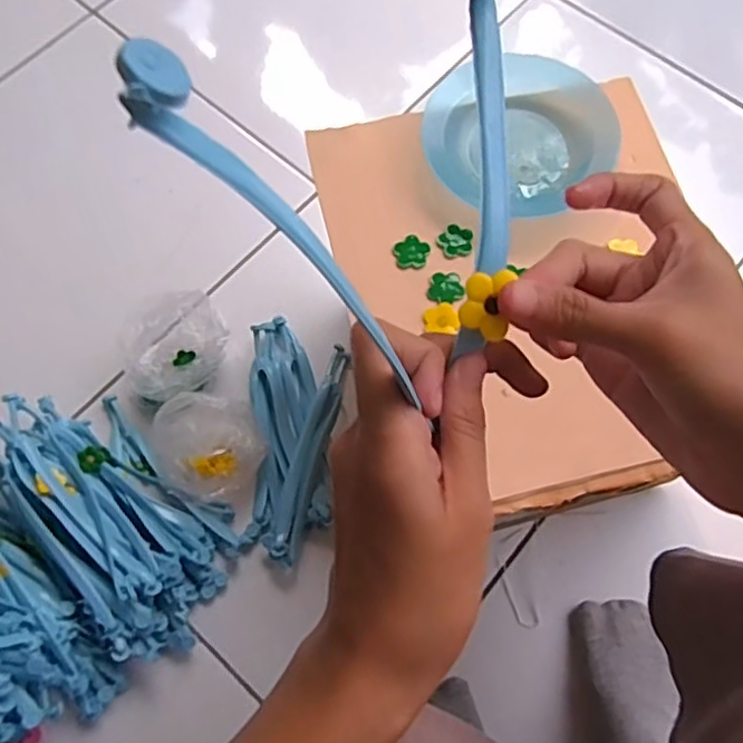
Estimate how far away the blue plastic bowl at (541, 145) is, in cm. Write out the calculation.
Endpoints: (421, 135), (620, 135)
True size ≈ 13.9 cm
Size in pixels = 620 − 421 = 199 px
Focal length ≈ 690 px
Distance = focal length × true size / size in pixels = 690 × 13.9 / 199 = 48.2 cm
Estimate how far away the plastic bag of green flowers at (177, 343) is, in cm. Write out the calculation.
Endpoints: (160, 297), (160, 406)
True size ≈ 10.5 cm
Size in pixels = 406 − 297 = 109 px
Distance = focal length × true size / size in pixels = 690 × 10.5 / 109 = 66.5 cm
